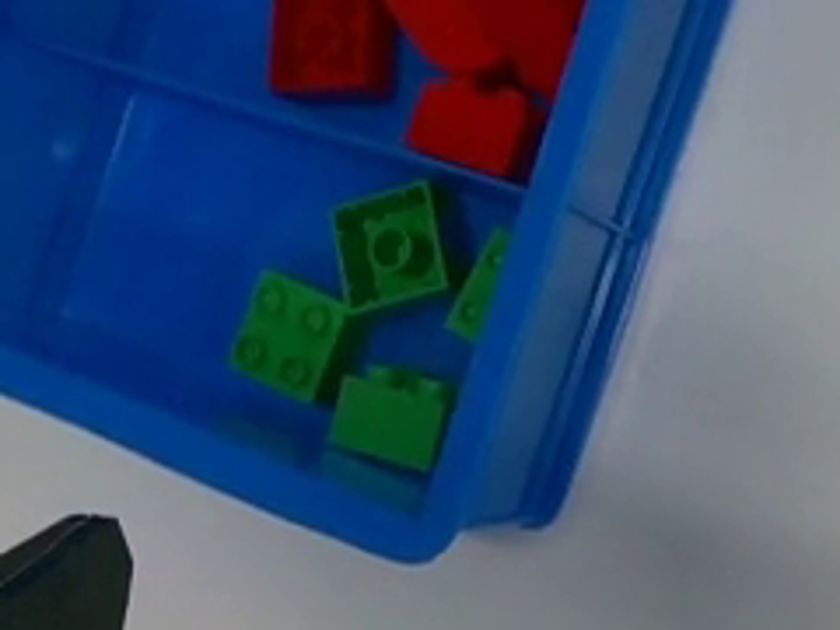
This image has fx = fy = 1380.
Edge to edge, the green lego @ <390, 232> spans 3.0 cm.
The red lego @ <334, 47> lies at roughly 39.5 cm from the camera.
Between the red lego @ <334, 47> and the small green brick @ <288, 344>, the distance is 8.7 cm.
